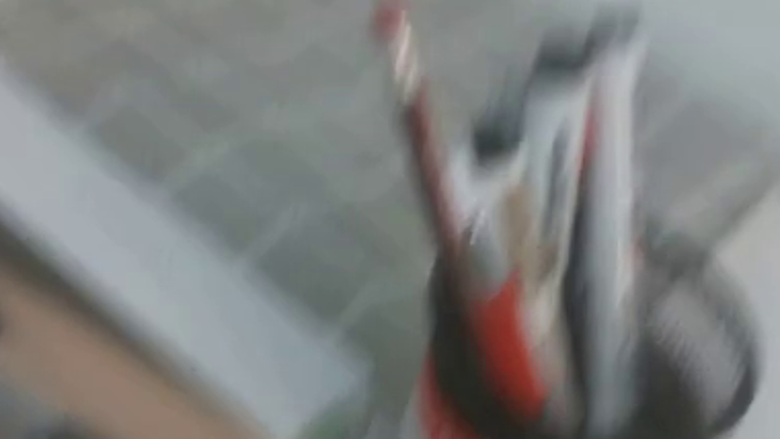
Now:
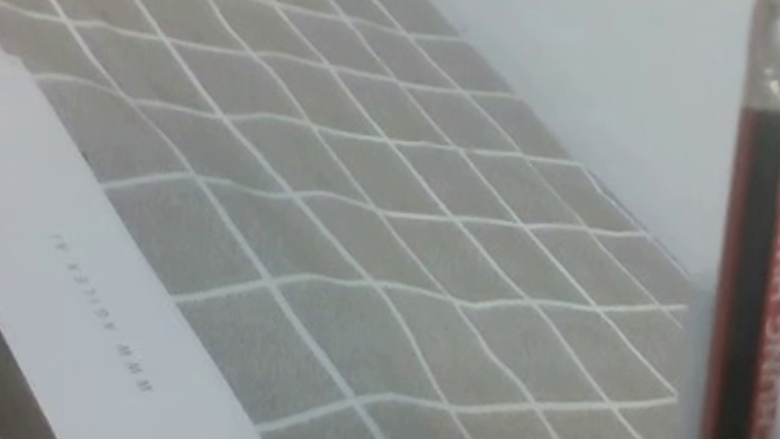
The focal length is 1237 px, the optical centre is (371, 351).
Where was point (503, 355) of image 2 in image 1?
[385, 130]
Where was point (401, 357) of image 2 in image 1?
[314, 167]
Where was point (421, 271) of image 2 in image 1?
[308, 90]
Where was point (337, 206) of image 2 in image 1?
[232, 64]
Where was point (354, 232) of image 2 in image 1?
[251, 81]
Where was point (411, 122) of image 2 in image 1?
out of view
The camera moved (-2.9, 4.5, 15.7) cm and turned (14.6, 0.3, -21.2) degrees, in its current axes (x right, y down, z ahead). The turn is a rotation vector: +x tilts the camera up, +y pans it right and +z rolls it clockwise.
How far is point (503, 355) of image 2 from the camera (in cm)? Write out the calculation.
Match in image 1: (385, 130)
Lens distortion: small
Corrected for the turn = (385, 130) rotated by (-14.6, -0.3, 21.2) degrees = (399, 459)
Parallax in x = 399 − 503 = -104 px
Pixels from centre = 399 − 371 = 28 px
Depth = (focal length × move right − pixels from centre × move ahead) / parallax = (1237 × (-2.9) − 28 × 15.7) / (-104) = (-3587.3 − 439.6) / (-104) = -4026.9 / (-104) = 38.7 cm
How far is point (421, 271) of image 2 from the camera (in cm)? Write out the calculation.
Match in image 1: (308, 90)
Lens distortion: small
Corrected for the turn = (308, 90) rotated by (-14.6, -0.3, 21.2) degrees = (342, 396)
Parallax in y = 396 − 271 = 125 px
Pixels from centre = 396 − 351 = 45 px
Depth = (focal length × move down − pixels from centre × move ahead) / parallax = (1237 × 4.5 − 45 × 15.7) / 125 = (5566.5 − 706.5) / 125 = 4860 / 125 = 38.9 cm
